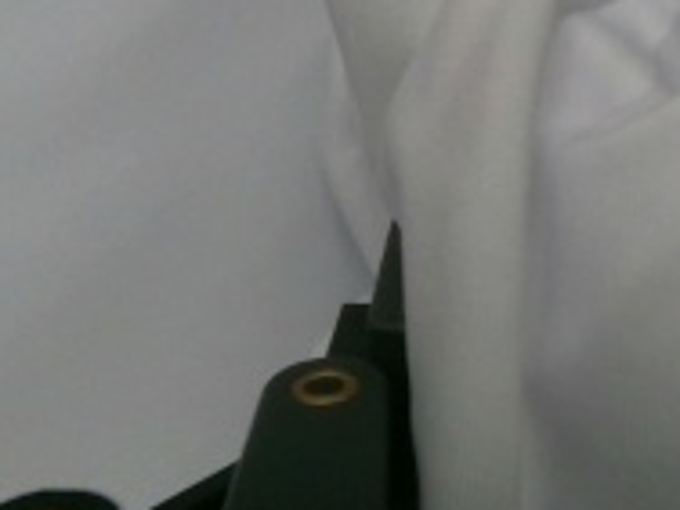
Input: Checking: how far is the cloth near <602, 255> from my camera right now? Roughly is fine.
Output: ~7 centimeters
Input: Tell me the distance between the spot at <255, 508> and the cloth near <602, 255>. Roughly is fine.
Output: ~4 centimeters
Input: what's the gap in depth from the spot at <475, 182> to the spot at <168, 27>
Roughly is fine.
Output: ~11 centimeters
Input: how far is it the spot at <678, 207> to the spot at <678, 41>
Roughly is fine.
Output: ~2 centimeters
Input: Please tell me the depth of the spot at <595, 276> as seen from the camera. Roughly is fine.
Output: ~7 centimeters
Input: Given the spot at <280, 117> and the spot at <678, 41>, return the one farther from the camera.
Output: the spot at <280, 117>
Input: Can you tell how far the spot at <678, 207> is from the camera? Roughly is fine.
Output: ~6 centimeters
